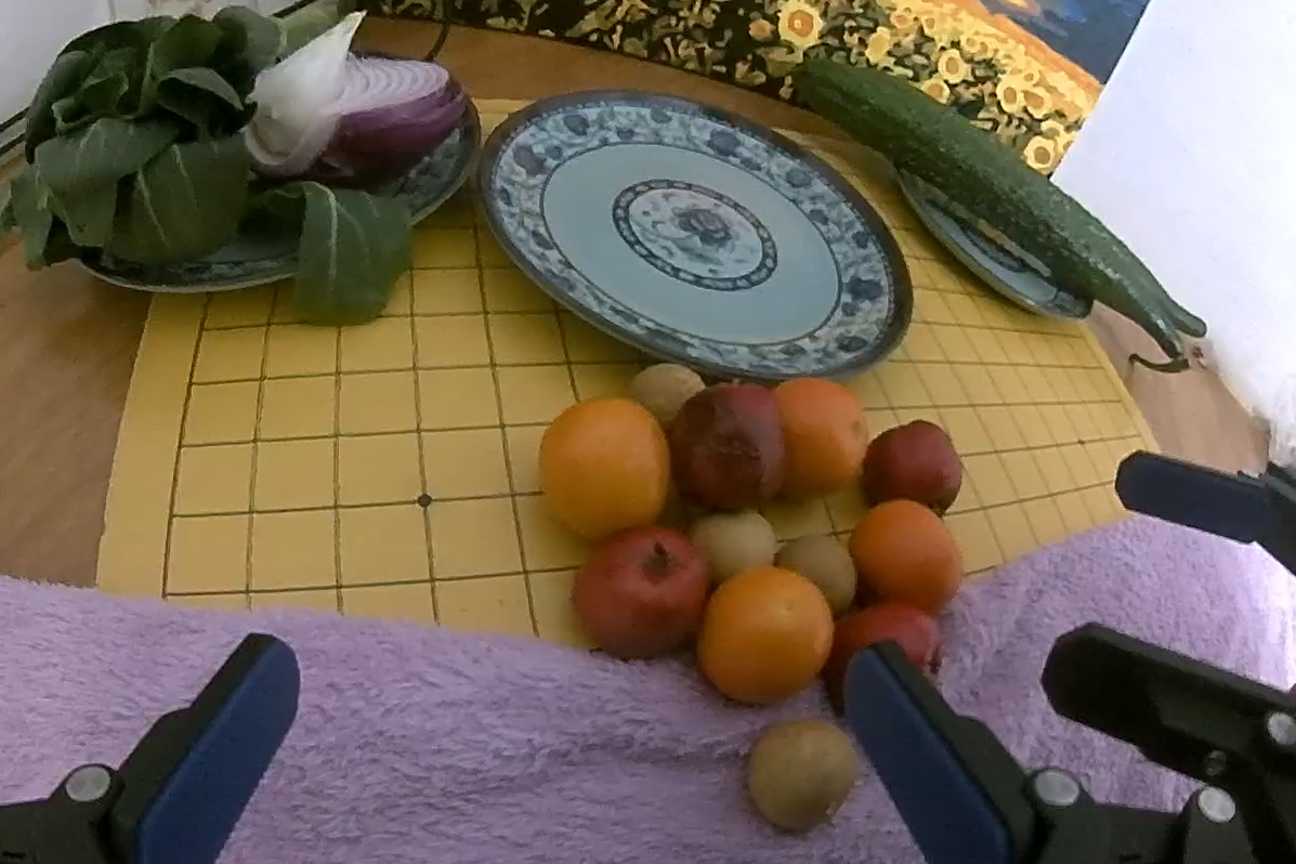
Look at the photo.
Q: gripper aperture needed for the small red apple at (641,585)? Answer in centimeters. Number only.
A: 2.9
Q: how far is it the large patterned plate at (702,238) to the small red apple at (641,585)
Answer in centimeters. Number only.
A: 15.8
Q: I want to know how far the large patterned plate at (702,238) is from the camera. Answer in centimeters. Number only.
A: 24.5
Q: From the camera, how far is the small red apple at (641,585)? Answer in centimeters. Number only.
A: 13.9
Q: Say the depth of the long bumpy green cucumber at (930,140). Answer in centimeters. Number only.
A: 27.3
